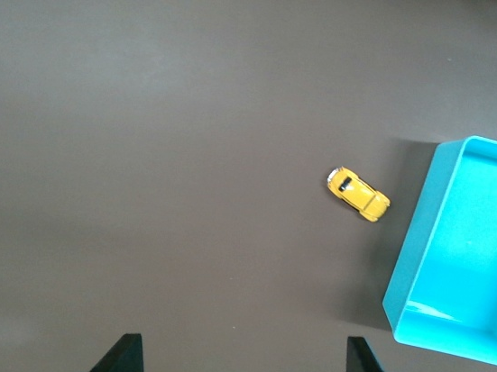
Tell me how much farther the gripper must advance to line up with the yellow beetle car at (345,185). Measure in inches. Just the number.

15.8

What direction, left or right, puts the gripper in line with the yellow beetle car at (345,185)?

right

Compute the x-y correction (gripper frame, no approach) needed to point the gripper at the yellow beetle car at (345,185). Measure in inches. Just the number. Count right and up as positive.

[5.3, 2.6]

